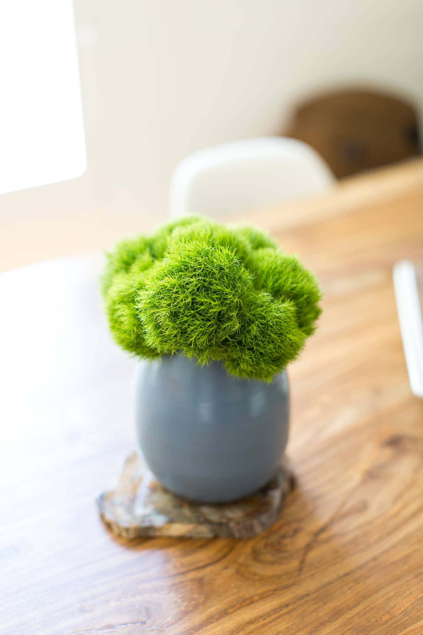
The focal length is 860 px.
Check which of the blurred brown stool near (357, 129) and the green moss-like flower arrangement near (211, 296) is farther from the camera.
The blurred brown stool
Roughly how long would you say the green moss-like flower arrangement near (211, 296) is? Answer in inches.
Around 8.1 inches
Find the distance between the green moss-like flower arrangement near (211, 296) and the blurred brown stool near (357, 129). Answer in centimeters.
Around 224.4 centimeters
